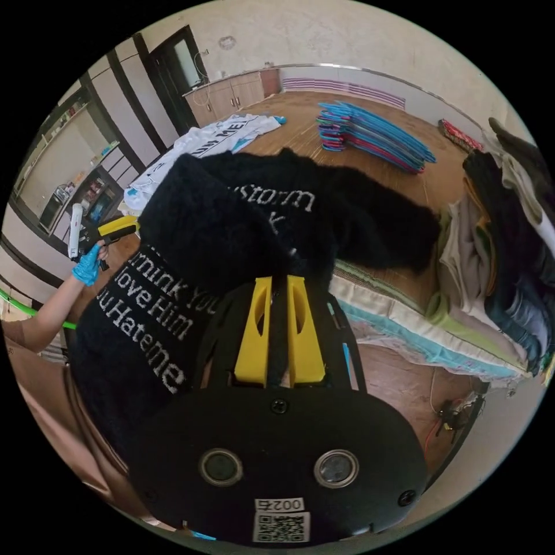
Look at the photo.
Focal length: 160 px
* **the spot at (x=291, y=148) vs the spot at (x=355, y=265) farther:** the spot at (x=291, y=148)
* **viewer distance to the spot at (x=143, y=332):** 25 cm
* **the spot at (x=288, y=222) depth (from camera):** 30 cm
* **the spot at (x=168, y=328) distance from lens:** 25 cm
